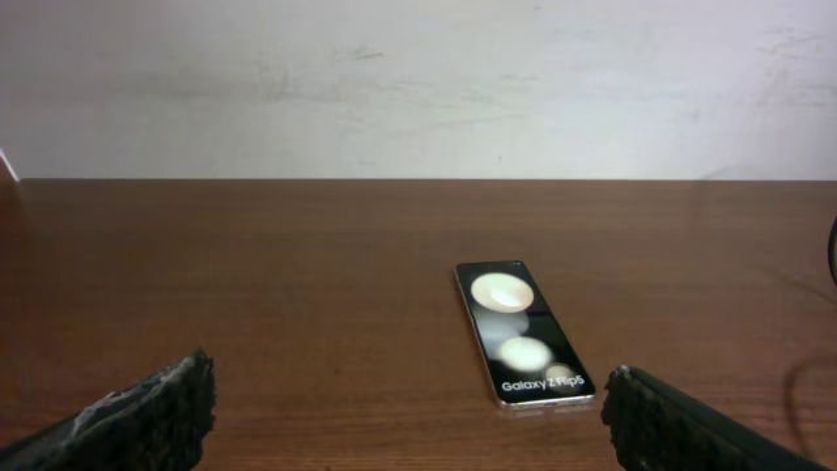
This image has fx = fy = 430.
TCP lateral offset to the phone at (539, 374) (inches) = 3 to the right
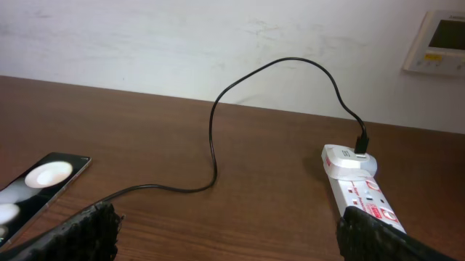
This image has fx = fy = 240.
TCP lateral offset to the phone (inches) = 10 to the left
